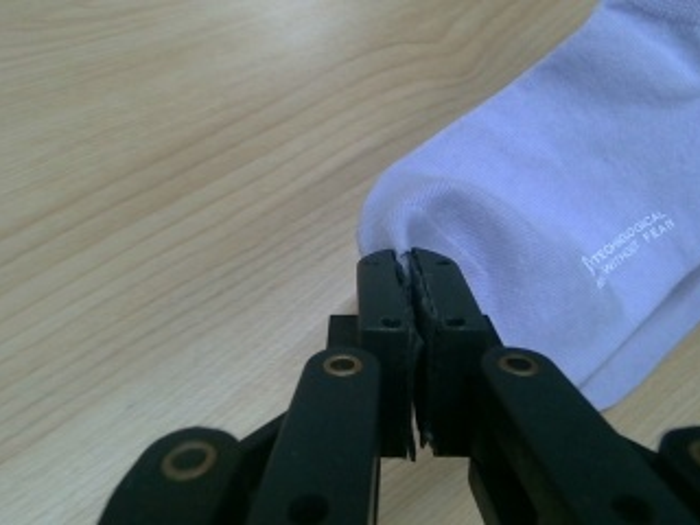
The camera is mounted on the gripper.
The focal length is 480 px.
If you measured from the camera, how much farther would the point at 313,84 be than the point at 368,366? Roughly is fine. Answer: The point at 313,84 is farther by 6 inches.
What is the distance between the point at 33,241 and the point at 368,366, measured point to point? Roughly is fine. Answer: The distance is about 6 inches.
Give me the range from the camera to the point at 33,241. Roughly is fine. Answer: Close to 7 inches.
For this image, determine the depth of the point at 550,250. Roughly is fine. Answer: The point at 550,250 sits about 5 inches away.
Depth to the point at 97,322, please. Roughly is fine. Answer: It's about 7 inches away.
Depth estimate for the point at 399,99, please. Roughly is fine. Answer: It's about 9 inches away.
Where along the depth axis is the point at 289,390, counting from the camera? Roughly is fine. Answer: Around 6 inches.
